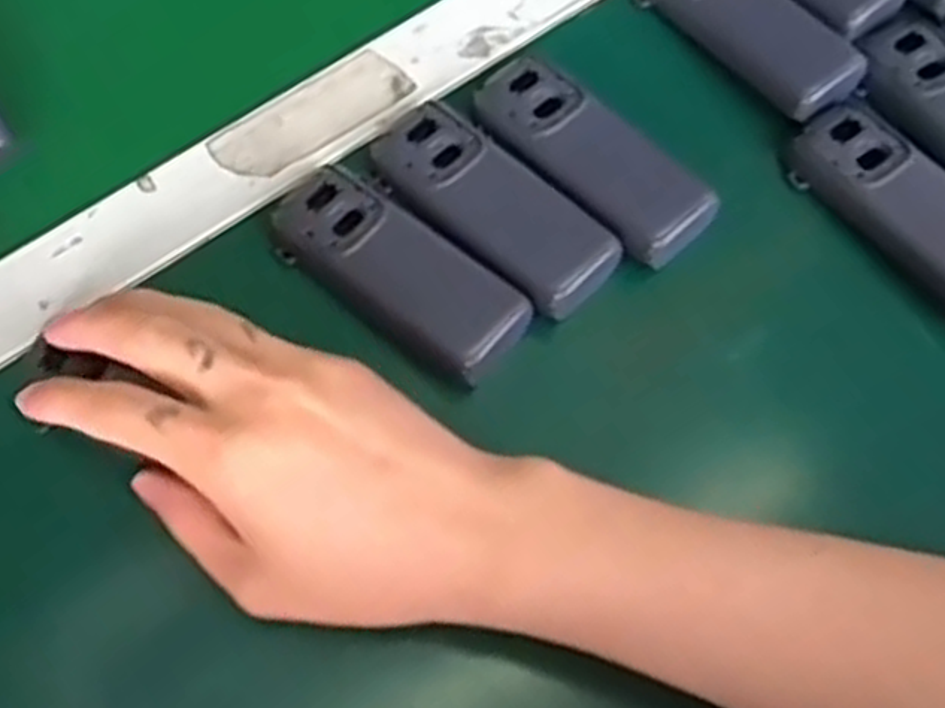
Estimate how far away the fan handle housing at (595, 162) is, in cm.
44.6
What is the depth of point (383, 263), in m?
0.417
